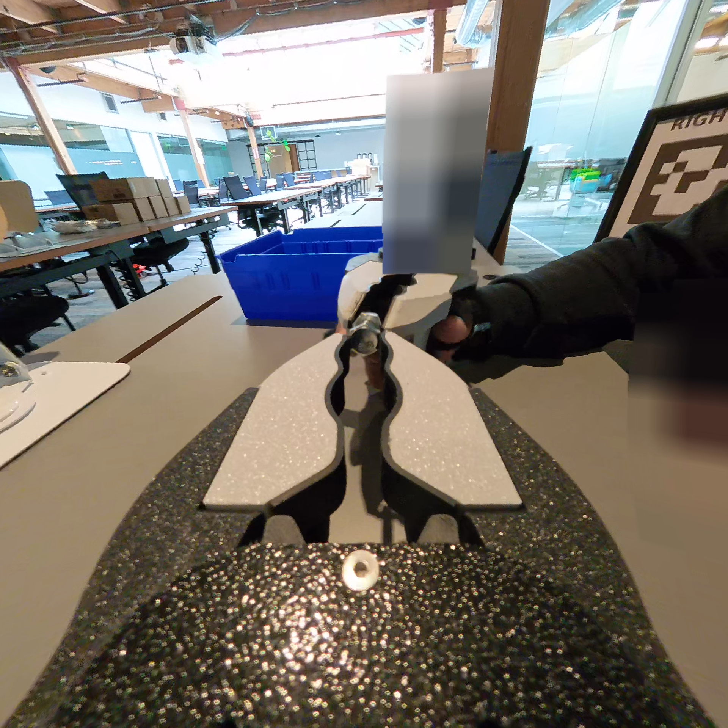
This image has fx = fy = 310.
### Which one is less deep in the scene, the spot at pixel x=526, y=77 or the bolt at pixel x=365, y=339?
The bolt at pixel x=365, y=339

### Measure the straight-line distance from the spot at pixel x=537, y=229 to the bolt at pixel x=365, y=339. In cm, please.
About 513 cm

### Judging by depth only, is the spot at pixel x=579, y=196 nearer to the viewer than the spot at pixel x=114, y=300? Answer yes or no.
No

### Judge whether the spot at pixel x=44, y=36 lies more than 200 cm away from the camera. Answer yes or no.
Yes

